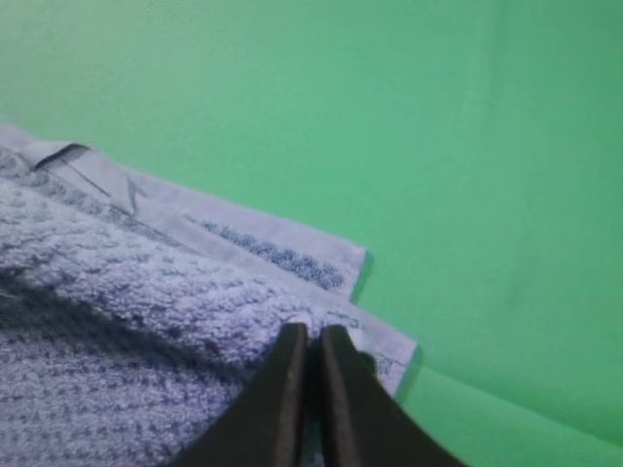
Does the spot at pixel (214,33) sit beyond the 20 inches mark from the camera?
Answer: No.
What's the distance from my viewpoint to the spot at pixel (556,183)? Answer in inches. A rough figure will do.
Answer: 11
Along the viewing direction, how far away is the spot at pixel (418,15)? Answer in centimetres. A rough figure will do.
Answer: 31
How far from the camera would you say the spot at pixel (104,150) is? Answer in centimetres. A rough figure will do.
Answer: 28
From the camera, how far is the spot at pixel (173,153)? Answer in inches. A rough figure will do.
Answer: 11
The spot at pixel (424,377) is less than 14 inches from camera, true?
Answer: Yes.
